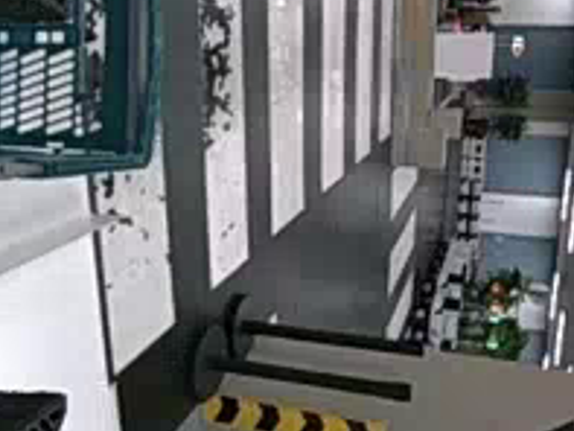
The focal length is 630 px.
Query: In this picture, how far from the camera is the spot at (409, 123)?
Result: around 692.1 centimetres
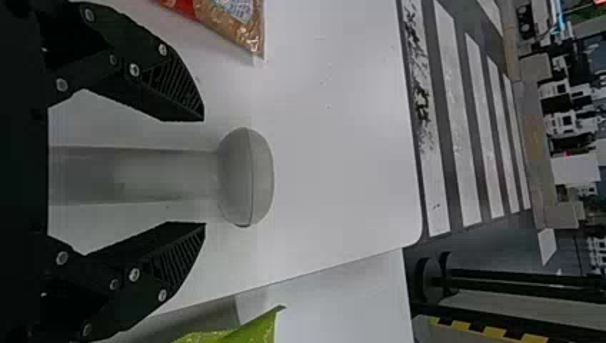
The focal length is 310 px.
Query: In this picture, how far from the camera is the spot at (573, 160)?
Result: around 669.0 centimetres
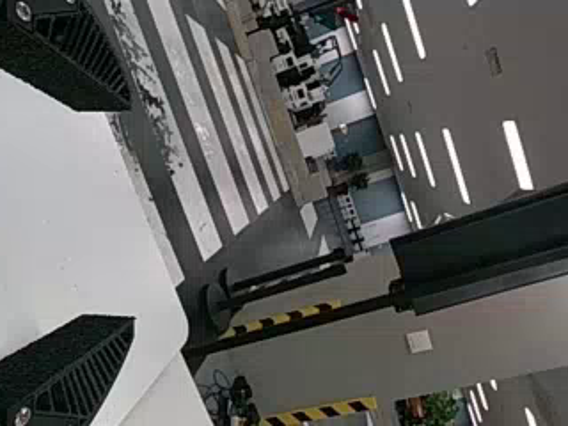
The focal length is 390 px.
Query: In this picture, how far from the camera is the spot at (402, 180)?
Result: around 1337.2 centimetres
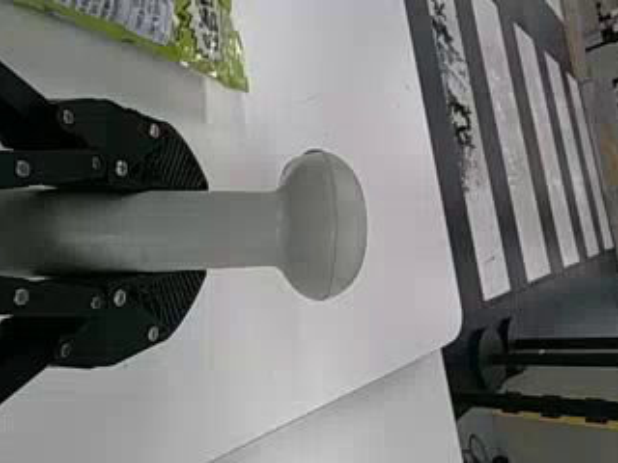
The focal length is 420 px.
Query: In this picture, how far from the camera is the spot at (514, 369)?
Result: around 236.2 centimetres
